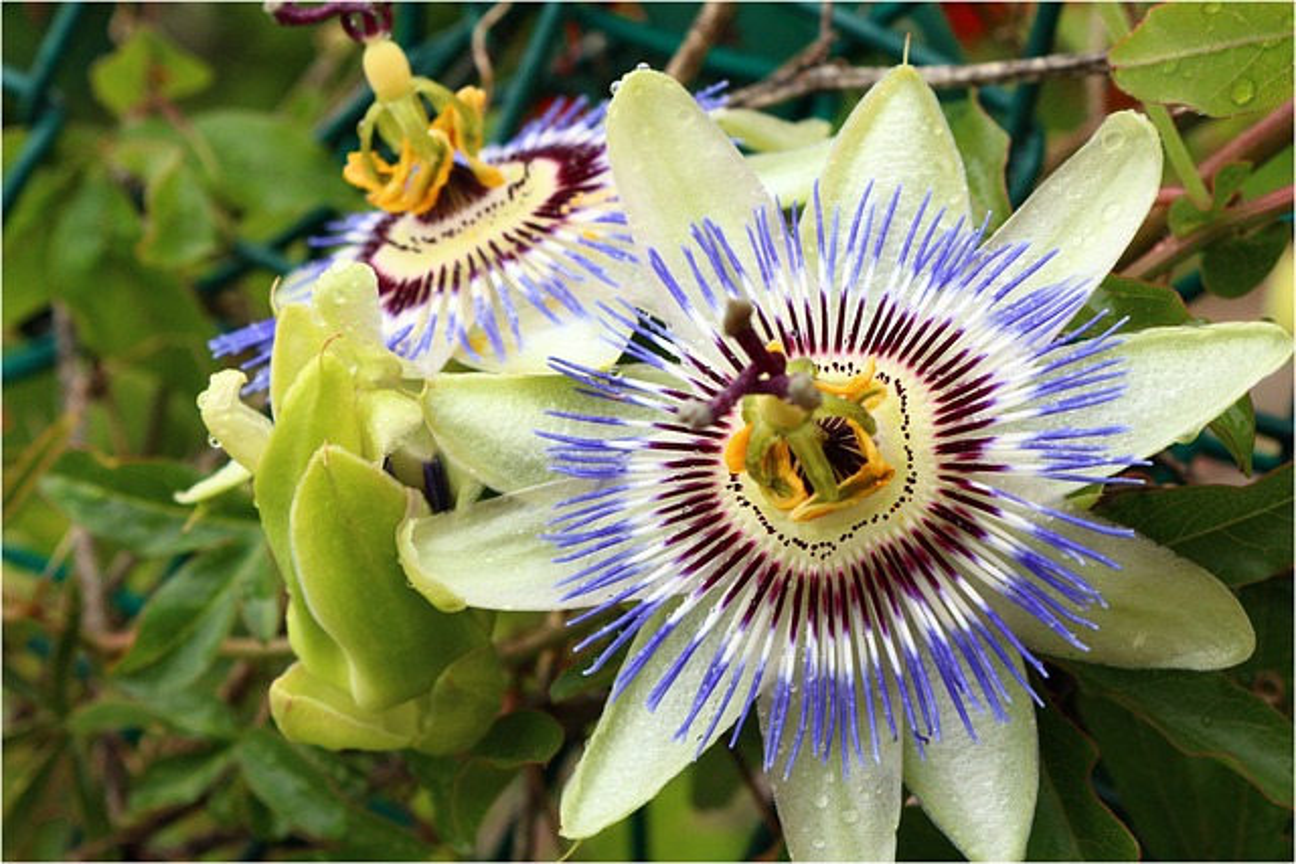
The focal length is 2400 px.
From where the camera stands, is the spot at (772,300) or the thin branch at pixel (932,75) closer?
the spot at (772,300)
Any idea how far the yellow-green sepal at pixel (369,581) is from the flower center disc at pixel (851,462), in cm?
approximately 5.4 centimetres
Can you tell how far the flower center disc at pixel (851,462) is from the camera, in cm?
approximately 25.2 centimetres
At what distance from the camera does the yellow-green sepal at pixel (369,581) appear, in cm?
approximately 26.1 centimetres
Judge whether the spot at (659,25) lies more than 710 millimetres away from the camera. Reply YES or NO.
NO
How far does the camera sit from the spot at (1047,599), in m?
approximately 0.244 metres
